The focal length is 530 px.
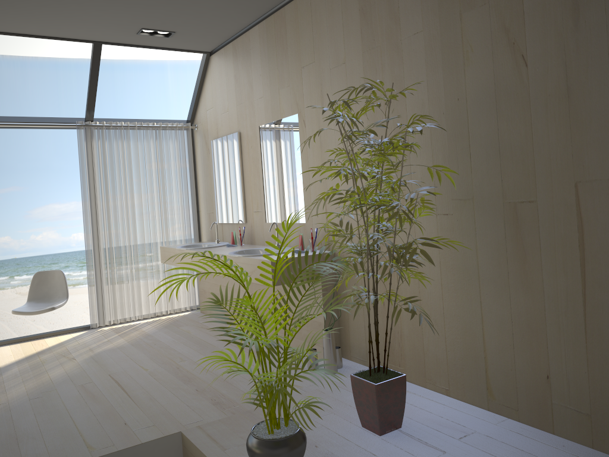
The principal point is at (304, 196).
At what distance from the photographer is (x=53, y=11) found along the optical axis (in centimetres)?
407

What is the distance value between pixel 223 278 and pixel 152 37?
239 cm

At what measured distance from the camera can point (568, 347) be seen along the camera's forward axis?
2367 millimetres

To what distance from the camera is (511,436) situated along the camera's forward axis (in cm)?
246

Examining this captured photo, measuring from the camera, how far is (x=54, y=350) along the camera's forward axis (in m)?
4.63

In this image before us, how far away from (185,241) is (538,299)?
4096 mm

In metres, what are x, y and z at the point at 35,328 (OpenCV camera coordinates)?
(-7.24, 3.55, 14.16)

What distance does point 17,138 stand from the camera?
1412 cm

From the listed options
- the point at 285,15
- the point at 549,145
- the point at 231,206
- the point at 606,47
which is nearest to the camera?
the point at 606,47

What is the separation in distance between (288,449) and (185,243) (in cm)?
389

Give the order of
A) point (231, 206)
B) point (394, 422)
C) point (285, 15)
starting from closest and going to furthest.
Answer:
point (394, 422) < point (285, 15) < point (231, 206)

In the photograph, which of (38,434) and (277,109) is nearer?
(38,434)

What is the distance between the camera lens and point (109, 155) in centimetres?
543

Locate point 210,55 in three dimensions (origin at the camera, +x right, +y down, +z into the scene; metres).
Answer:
(-0.98, -1.47, 5.48)

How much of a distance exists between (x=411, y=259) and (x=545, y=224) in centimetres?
65

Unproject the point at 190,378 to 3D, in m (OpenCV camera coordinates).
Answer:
(-0.79, 1.25, 3.62)

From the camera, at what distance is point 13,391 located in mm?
3597

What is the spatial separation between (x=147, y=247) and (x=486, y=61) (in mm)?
4103

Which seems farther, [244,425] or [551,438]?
[244,425]

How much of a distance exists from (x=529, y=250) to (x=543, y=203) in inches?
9.3

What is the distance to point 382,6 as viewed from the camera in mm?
3257

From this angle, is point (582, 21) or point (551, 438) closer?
point (582, 21)

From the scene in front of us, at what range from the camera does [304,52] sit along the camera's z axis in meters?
4.01
